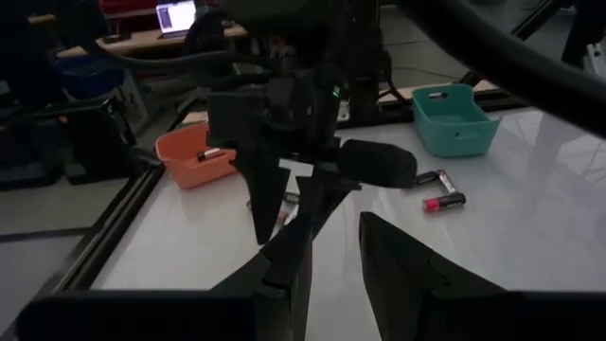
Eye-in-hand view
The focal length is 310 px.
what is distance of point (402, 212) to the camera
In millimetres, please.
374

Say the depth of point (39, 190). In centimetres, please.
218.6

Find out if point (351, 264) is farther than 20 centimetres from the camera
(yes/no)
yes

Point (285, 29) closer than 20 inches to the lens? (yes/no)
yes

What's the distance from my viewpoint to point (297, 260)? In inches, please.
2.8

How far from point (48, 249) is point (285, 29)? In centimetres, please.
207.2

